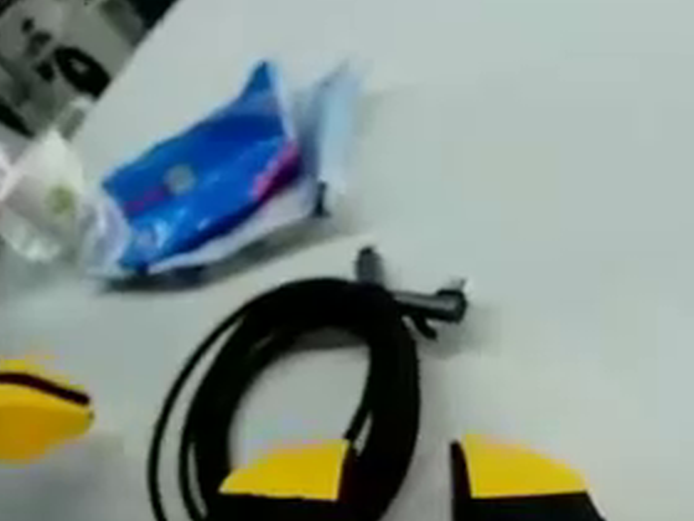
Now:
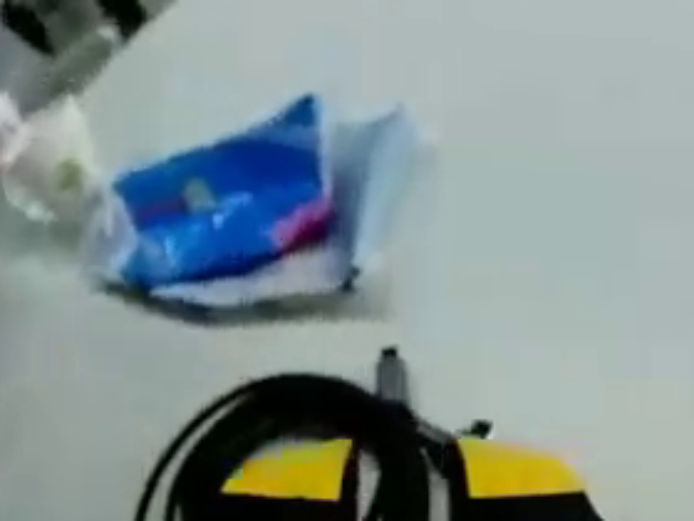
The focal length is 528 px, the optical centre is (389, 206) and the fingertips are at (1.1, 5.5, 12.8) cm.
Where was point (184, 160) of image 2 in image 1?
[163, 148]
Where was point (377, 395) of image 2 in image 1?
[359, 282]
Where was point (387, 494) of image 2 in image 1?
[376, 387]
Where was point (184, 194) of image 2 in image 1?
[167, 180]
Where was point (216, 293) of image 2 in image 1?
[206, 253]
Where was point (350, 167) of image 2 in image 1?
[310, 118]
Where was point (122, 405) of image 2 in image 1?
[132, 377]
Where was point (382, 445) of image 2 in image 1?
[369, 333]
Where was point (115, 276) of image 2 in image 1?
[113, 270]
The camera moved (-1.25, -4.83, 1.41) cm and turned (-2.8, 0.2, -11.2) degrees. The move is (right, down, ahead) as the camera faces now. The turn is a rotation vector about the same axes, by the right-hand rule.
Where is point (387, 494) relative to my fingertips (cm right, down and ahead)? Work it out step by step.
In image 1: (376, 387)
Lens distortion: too large to triangulate
Estimated depth ~ 14.4 cm
Right of the camera ~ 0.0 cm
Down from the camera ~ 8.8 cm
Offset = (right, down, depth) - fingertips = (0.0, 8.8, 14.4) - (1.1, 5.5, 12.8) = (-1.1, 3.3, 1.6) cm
Between the fingers? no
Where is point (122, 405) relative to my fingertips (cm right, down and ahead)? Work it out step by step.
In image 1: (132, 377)
Lens distortion: too large to triangulate
Estimated depth ~ 22.2 cm
Right of the camera ~ -13.1 cm
Down from the camera ~ 9.8 cm
Offset = (right, down, depth) - fingertips = (-13.1, 9.8, 22.2) - (1.1, 5.5, 12.8) = (-14.2, 4.3, 9.4) cm
Between the fingers? no
